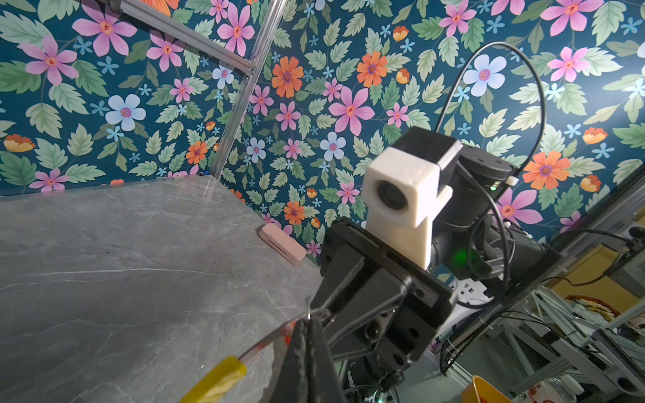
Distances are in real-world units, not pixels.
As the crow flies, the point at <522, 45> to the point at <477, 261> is 58.9 cm.
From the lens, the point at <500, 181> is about 19.5 cm away.
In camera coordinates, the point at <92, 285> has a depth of 39.5 cm.
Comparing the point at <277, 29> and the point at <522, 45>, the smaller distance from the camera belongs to the point at <522, 45>.
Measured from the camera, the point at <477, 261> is 23.2 cm away.
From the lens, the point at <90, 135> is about 51.8 cm away.
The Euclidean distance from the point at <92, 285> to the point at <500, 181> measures 60.2 cm.
